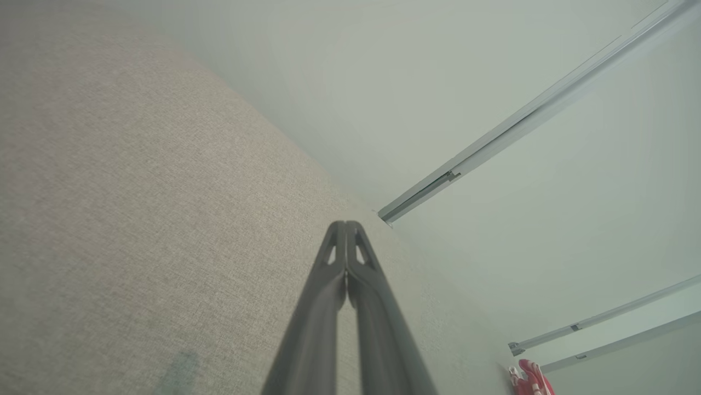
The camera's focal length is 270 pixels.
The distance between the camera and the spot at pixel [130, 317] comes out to 6.0 inches.
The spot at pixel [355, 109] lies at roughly 26.7 inches from the camera.
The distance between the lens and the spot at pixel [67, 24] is 9.4 inches.
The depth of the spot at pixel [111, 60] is 10.0 inches.
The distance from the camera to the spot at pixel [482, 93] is 25.7 inches.
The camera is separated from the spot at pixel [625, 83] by 24.6 inches.
